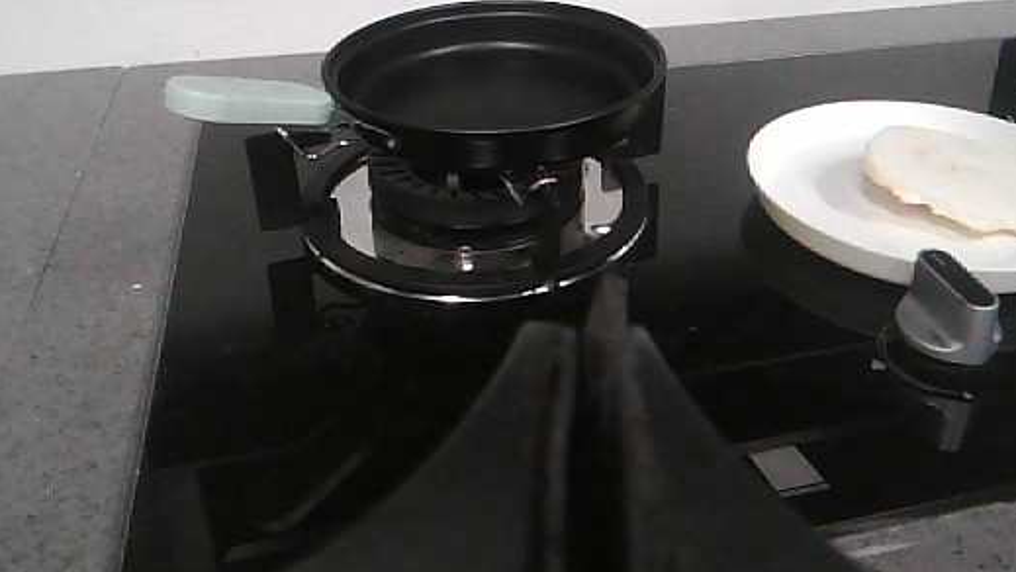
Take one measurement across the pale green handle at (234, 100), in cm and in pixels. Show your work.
Real span ≈ 6.6 cm
Opposite edges: (164, 98), (331, 104)
Span in the image = sqrt((331 - 164)^2 + (104 - 98)^2) = 167 px
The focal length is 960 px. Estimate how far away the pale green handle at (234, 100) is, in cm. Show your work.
Depth = focal length * real span / span in the image = 960 * 6.6 / 167 = 37.9 cm
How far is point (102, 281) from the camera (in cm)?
45.2
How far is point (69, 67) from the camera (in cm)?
68.2
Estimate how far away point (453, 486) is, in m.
0.075
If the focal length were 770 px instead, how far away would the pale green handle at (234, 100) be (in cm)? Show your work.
Depth = focal length * real span / span in the image = 770 * 6.6 / 167 = 30.4 cm
